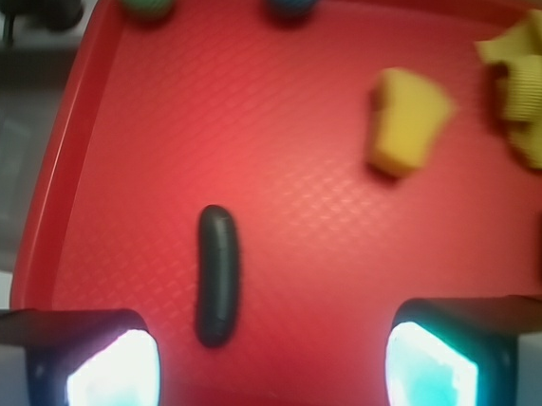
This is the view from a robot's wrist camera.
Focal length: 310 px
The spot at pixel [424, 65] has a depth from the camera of 228 mm.
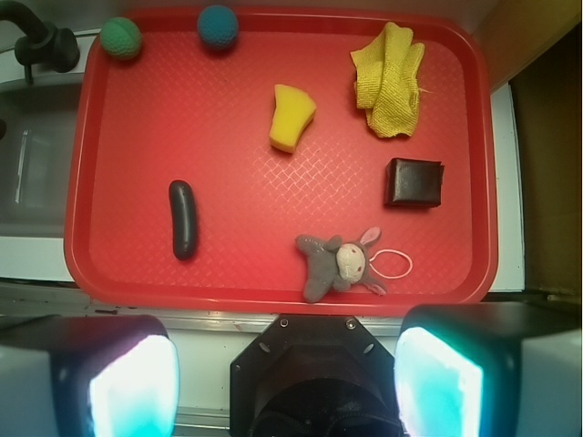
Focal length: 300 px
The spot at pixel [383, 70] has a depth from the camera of 286 mm.
